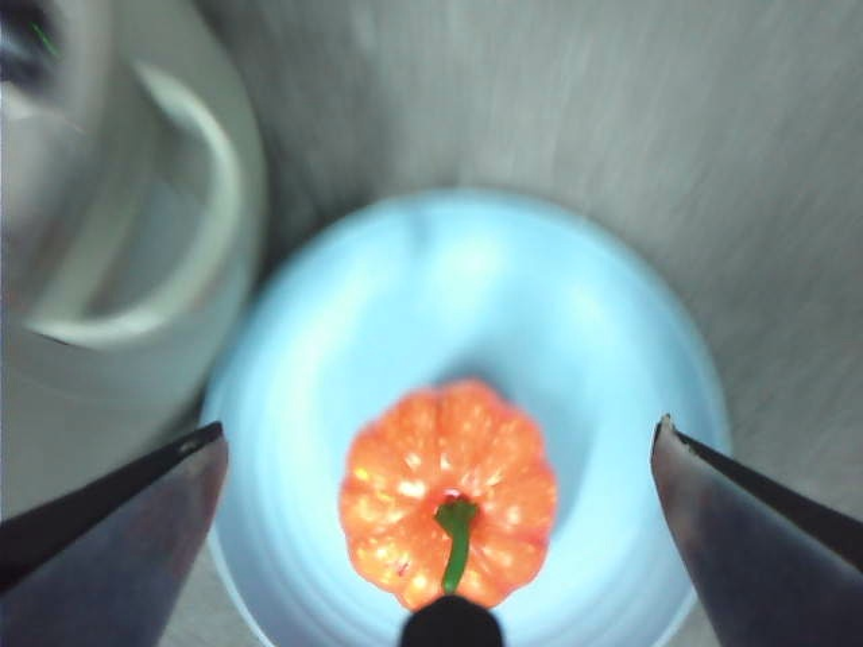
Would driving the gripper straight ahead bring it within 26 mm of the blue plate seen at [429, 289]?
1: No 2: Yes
2
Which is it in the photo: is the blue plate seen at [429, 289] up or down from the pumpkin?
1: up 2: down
1
